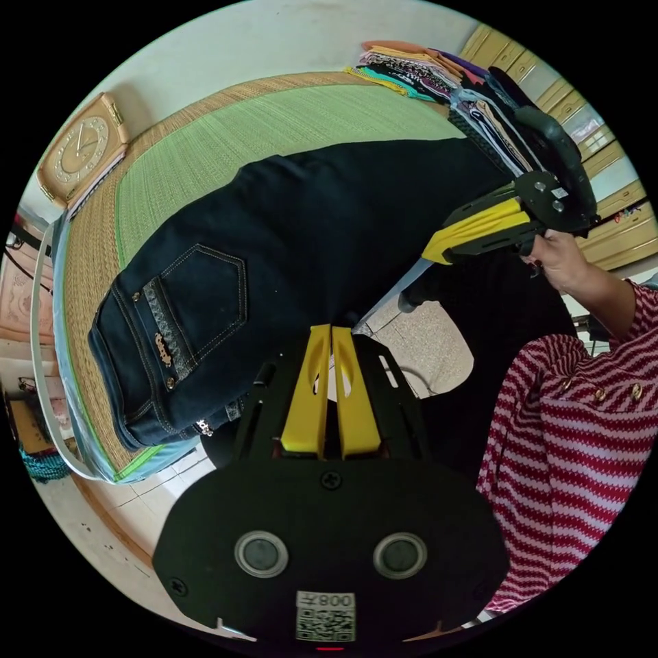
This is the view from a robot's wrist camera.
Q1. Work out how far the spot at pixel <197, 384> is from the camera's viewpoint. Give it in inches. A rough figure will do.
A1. Approx. 6 inches.

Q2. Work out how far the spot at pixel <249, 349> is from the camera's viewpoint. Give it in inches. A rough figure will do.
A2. Approx. 7 inches.

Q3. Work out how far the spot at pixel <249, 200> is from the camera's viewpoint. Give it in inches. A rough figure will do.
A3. Approx. 9 inches.

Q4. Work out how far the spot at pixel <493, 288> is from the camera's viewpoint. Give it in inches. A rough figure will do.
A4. Approx. 10 inches.

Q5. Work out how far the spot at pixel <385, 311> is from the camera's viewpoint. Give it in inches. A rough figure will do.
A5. Approx. 29 inches.

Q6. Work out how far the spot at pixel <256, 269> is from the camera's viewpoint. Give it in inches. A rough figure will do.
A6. Approx. 8 inches.

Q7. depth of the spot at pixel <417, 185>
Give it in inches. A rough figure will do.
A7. Approx. 10 inches.

